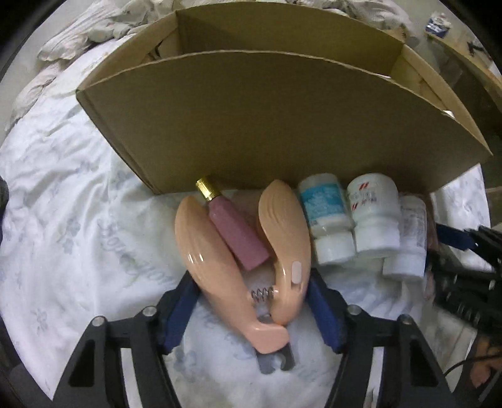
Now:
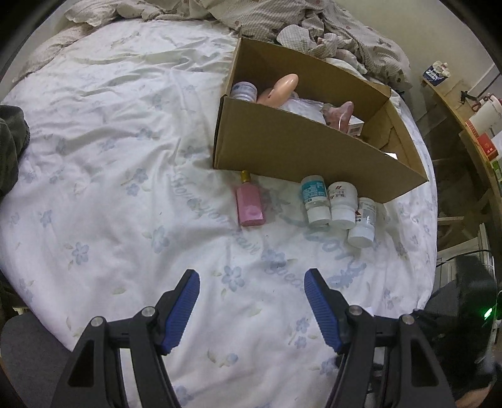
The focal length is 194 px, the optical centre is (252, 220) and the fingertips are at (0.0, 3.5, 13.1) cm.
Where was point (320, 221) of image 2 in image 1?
[334, 259]
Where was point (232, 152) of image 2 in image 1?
[164, 166]
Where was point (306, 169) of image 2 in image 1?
[305, 164]
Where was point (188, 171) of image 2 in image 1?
[116, 212]
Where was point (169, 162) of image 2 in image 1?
[104, 199]
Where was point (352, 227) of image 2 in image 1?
[391, 255]
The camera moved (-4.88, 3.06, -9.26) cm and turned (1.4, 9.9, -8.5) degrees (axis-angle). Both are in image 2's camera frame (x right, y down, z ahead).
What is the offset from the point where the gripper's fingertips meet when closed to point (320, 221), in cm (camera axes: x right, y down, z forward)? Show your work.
Same point in image 1: (334, 259)
Lens distortion: small
Without the rotation = (334, 259) rotated by (-1.4, -9.9, 8.5) degrees = (291, 271)
Shift in y = 271 - 221 = 50 px
Pixels from centre = 271 - 220 = 51 px
Depth = (focal length * move down - pixels from centre * move ahead) / shift = (194 * 3.06 - 51 * (-9.26)) / 50 = (593.64 - (-472.26)) / 50 = 1065.9 / 50 = 21.3 cm
Right of the camera ~ 7.8 cm
Down from the camera ~ 0.1 cm
From the fingertips = (right, down, depth) - fingertips = (7.8, 0.1, 21.3) - (0.0, 3.5, 13.1) = (7.8, -3.4, 8.2) cm
Between the fingers? no
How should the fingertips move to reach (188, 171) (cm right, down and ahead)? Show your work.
Same point in image 1: (116, 212)
Lens distortion: too large to triangulate
Estimated depth ~ 19.4 cm
Right of the camera ~ -6.8 cm
Down from the camera ~ -5.3 cm
From the fingertips = (right, down, depth) - fingertips = (-6.8, -5.3, 19.4) - (0.0, 3.5, 13.1) = (-6.8, -8.8, 6.3) cm
Between the fingers? no
